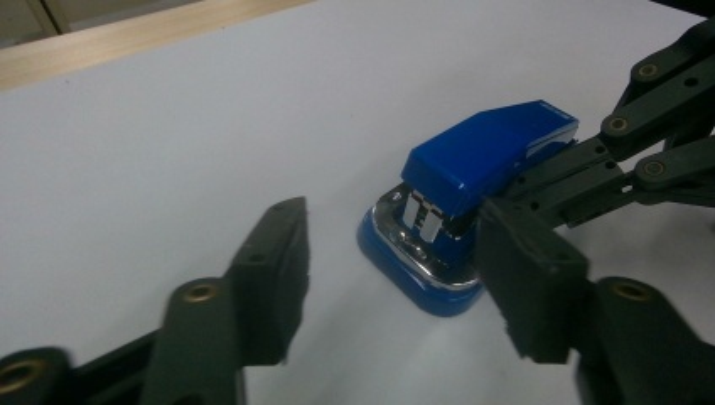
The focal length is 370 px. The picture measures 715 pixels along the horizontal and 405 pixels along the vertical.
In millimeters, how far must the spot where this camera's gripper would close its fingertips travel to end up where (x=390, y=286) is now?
47

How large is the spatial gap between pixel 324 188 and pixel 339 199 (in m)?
0.01

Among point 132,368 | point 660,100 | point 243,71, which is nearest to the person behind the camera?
point 132,368

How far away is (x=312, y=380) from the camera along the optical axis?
12.6cm

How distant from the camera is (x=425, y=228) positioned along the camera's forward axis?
132 mm

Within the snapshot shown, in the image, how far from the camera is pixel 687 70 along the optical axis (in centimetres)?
12.5

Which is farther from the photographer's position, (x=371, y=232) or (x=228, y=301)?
(x=371, y=232)

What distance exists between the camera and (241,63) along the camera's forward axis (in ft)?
0.82

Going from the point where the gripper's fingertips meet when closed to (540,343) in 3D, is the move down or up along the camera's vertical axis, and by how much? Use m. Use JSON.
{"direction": "down", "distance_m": 0.020}

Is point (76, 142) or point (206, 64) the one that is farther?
point (206, 64)

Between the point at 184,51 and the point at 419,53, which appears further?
the point at 419,53

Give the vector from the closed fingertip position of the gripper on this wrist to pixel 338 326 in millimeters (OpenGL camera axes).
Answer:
(-17, -39, -25)

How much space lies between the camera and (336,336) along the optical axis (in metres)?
0.14

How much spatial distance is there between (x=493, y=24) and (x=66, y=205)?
0.34 metres

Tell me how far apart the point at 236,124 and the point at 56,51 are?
0.18 metres

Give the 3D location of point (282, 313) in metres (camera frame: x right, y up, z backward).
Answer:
(-0.016, -0.023, -0.076)

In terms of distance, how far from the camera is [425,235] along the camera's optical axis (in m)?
0.13

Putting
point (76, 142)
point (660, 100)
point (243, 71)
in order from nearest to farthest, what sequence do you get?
1. point (660, 100)
2. point (76, 142)
3. point (243, 71)

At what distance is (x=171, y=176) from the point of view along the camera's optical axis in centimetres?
18.0

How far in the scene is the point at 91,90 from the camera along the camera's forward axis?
217 millimetres

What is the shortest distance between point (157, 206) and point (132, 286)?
40mm

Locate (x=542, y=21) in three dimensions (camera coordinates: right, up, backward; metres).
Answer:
(0.175, 0.172, -0.344)

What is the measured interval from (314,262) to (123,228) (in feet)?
0.28

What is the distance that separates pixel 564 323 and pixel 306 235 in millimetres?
60

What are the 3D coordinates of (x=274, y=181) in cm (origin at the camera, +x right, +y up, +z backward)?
(-4.2, 1.1, -18.3)

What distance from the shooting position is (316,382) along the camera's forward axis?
0.12m

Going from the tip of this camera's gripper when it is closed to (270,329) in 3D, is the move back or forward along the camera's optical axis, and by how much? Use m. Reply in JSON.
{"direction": "back", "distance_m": 0.040}
